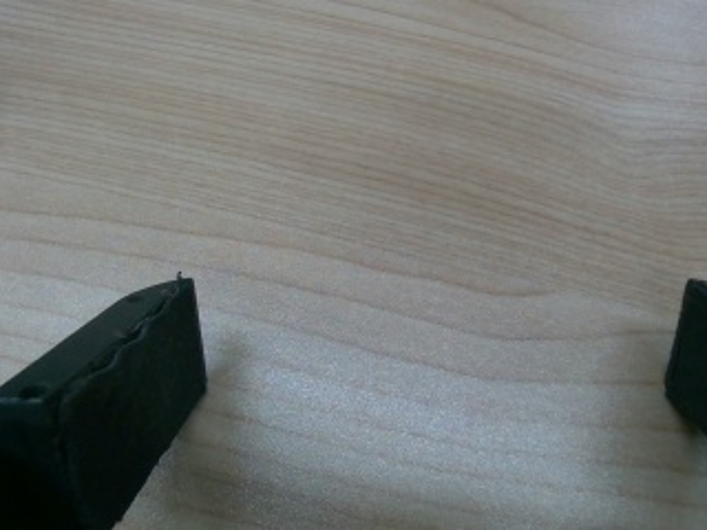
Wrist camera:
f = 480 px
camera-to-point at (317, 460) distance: 91 millimetres
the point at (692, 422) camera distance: 88 millimetres
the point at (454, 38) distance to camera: 140 millimetres
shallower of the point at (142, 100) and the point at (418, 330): the point at (418, 330)
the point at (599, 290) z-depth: 102 millimetres
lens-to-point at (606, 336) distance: 97 millimetres
